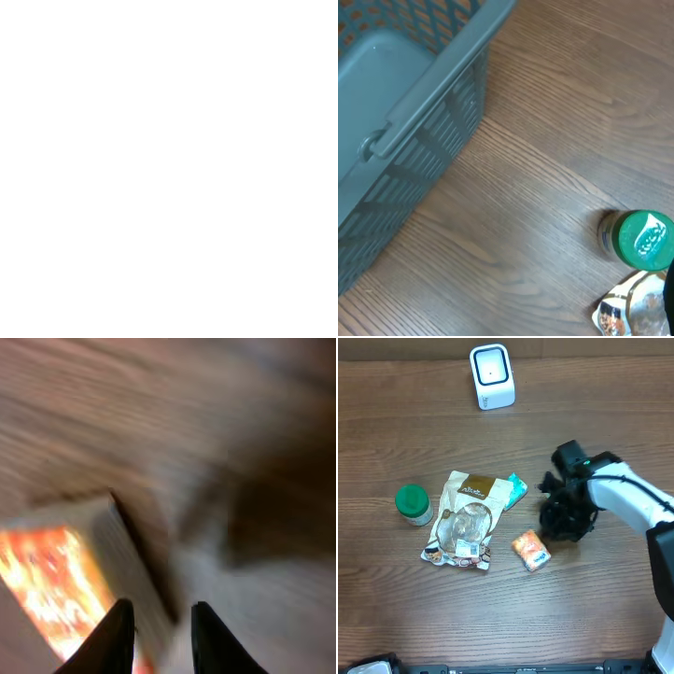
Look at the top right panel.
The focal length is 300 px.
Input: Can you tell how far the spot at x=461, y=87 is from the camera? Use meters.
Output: The spot at x=461, y=87 sits about 0.256 meters away.
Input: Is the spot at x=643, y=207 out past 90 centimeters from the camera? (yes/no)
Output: No.
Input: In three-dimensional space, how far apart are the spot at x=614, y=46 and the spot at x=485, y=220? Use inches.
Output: It's about 12.7 inches.
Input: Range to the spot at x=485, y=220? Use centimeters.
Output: Roughly 42.6 centimeters.
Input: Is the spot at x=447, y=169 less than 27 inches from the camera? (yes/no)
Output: Yes.
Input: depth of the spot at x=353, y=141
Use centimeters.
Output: Estimated at 41.4 centimeters.
